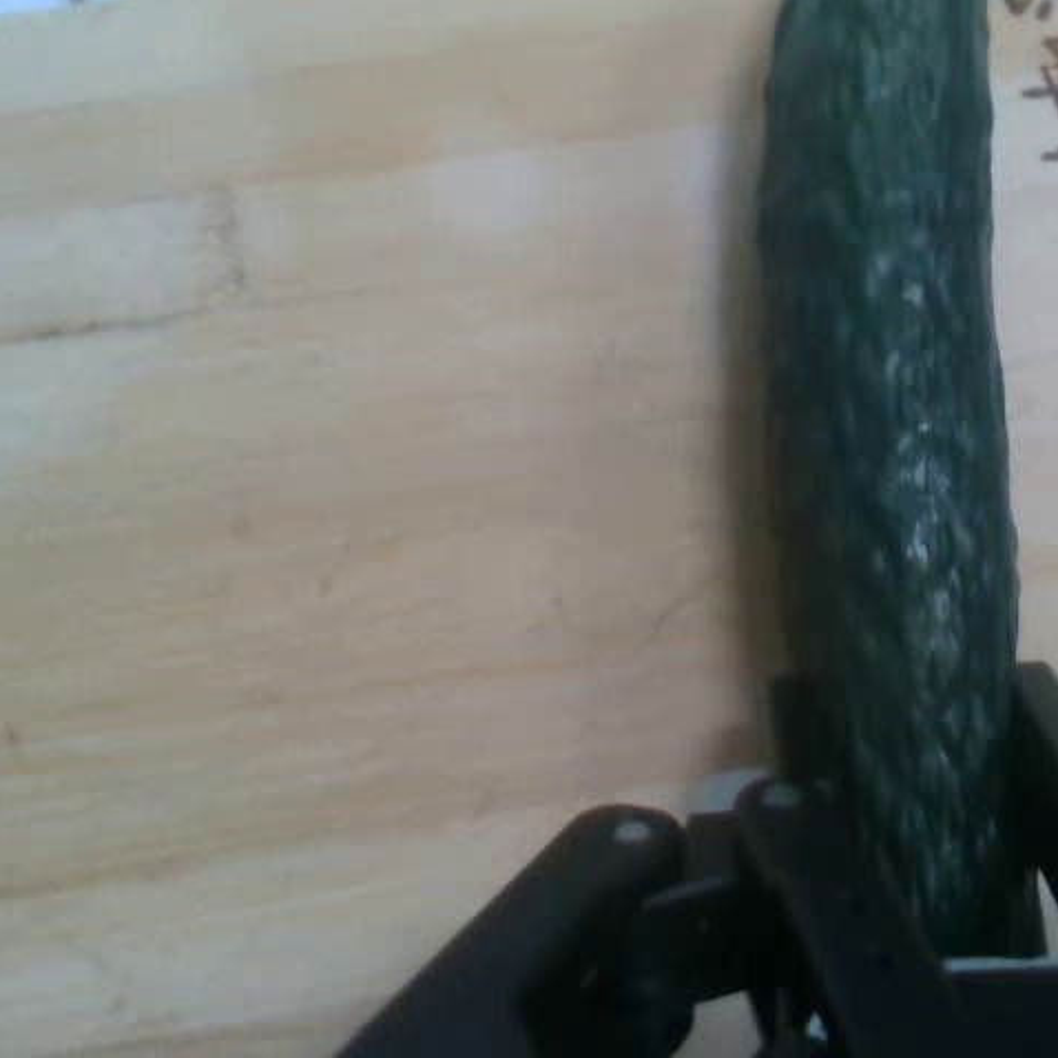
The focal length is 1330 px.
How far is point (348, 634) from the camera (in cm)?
22.3
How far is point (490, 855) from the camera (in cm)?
21.3
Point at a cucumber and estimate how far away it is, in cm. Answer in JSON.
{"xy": [890, 483], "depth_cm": 17.7}
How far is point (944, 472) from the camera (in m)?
0.179
